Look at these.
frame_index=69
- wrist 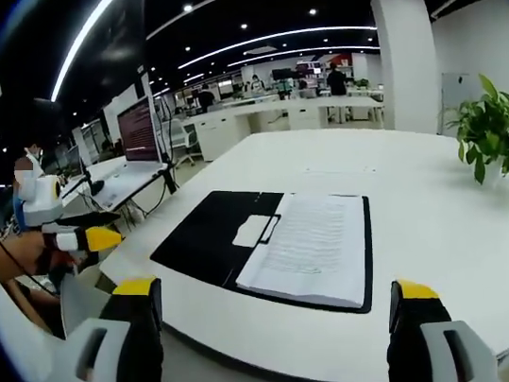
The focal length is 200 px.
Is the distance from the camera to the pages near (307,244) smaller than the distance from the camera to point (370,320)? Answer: nope
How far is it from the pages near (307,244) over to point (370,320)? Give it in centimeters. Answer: 19.0 cm
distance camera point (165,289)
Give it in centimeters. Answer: 34.2 cm
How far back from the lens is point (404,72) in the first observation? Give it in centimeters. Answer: 170.4 cm
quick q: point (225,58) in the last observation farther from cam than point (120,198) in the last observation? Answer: yep
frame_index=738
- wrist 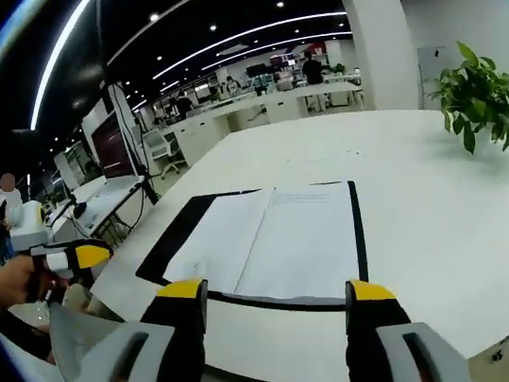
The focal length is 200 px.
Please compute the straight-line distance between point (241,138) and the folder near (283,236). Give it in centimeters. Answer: 81.8 cm
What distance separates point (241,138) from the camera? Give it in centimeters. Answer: 107.5 cm
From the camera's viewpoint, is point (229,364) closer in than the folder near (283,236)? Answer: yep
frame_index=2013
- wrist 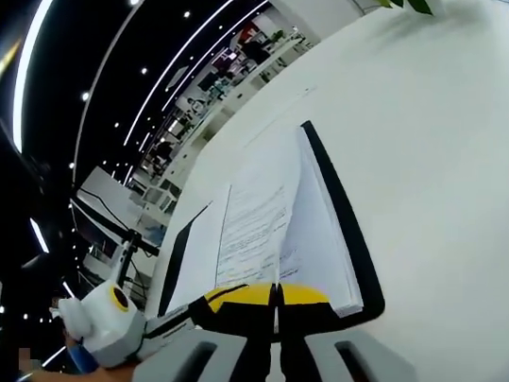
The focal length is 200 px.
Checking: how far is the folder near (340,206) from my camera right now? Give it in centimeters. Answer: 17.8 cm
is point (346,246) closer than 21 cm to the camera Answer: yep
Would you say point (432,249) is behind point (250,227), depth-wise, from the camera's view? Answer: nope
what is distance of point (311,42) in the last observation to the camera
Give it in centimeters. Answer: 221.2 cm
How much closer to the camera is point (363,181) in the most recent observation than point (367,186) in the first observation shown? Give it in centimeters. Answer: 32.6 cm
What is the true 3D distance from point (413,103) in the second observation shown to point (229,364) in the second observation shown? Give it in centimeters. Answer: 325.3 cm
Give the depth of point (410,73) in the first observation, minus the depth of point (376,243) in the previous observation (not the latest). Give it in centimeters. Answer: 138.8 cm
